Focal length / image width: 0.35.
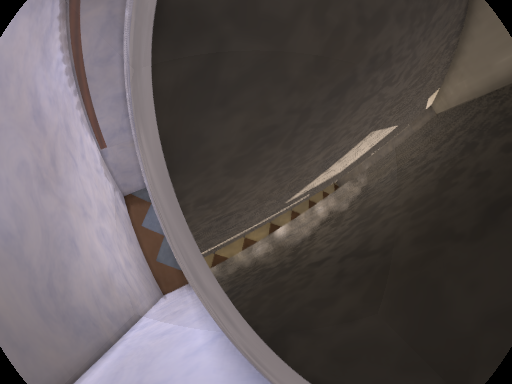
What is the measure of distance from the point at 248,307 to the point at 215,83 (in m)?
0.234

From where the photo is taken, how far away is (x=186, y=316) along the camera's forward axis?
0.416 meters

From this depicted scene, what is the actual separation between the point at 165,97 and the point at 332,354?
16.1 cm

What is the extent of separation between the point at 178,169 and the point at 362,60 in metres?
0.215

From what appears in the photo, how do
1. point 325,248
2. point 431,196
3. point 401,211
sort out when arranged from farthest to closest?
1. point 325,248
2. point 401,211
3. point 431,196

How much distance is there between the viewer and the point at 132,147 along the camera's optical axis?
1433mm

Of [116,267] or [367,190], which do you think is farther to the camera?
[116,267]

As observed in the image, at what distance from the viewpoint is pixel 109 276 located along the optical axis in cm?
58.0

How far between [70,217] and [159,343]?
0.571 metres

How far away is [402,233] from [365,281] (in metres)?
0.065

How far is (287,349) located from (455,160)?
0.300m

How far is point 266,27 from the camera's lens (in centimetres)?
6.7

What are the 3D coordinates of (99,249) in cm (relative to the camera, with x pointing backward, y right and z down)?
(-60.5, -75.4, 27.7)

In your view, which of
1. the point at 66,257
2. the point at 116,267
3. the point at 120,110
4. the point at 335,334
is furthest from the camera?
the point at 120,110

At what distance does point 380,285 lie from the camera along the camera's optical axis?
0.089 m

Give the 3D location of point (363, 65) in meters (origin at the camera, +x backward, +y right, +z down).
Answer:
(-0.137, 0.117, -0.137)

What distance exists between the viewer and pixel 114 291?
0.548m

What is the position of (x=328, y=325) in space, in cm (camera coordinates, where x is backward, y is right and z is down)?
(-8.5, 4.6, 8.4)

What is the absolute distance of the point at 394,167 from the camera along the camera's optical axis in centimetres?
54.4

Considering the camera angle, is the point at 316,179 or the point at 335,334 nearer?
the point at 335,334

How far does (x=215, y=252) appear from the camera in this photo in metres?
2.175

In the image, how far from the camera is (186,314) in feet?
1.445

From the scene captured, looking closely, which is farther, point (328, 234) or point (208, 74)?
point (328, 234)
